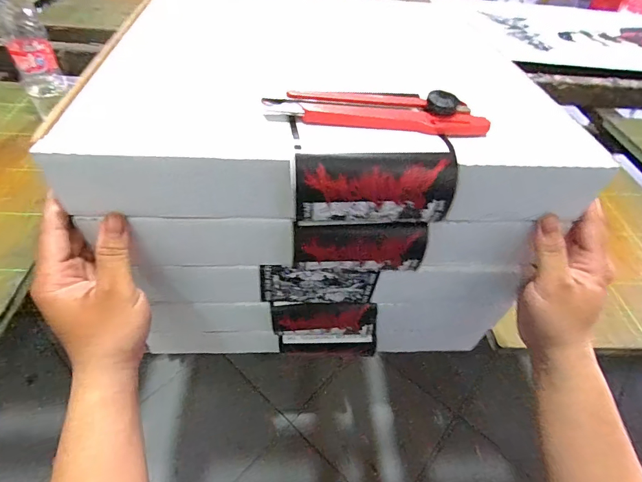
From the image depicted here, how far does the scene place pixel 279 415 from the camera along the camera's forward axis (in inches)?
50.95

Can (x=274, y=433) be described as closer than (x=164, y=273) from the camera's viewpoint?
No

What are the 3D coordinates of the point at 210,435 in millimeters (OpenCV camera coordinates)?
(-351, 615, 1211)

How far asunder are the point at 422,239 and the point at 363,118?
0.317 feet

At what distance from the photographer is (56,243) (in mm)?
242

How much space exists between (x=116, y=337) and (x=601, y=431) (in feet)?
1.12

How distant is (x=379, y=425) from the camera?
132.1 centimetres

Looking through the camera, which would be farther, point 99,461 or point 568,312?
point 568,312

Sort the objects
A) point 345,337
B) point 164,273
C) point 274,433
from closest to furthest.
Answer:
point 164,273
point 345,337
point 274,433

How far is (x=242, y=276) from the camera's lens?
0.32 metres

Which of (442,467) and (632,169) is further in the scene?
(442,467)

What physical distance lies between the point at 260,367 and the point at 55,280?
1.17 metres

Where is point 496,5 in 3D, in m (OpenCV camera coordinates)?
(0.791, -1.059, 1.724)

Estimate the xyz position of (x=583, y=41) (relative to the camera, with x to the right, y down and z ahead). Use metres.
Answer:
(1.014, -0.769, 1.479)

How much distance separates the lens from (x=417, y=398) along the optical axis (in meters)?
1.33

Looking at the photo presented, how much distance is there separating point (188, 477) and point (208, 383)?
0.879 ft

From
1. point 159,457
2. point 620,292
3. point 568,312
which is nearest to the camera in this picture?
point 568,312

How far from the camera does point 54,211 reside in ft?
0.79

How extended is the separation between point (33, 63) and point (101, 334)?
665 millimetres

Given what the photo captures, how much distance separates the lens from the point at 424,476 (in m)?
1.23

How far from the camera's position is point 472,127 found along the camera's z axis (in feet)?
0.84

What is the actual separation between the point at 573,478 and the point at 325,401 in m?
1.13

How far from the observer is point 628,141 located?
89.1cm
